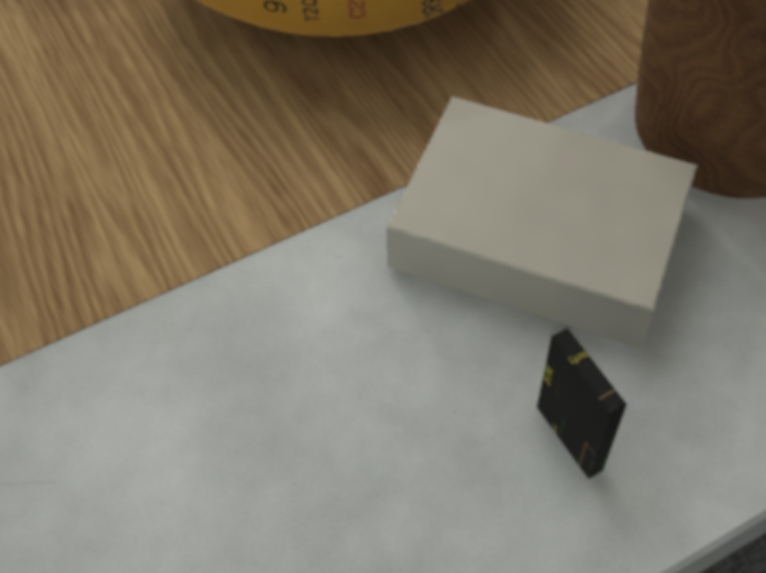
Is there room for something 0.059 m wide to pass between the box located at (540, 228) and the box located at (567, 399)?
no
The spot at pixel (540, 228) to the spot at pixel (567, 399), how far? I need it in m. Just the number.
0.071
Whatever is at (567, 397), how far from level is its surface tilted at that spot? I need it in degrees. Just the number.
90
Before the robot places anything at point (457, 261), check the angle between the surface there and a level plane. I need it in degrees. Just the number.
90
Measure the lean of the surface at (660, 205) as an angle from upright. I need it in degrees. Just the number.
90
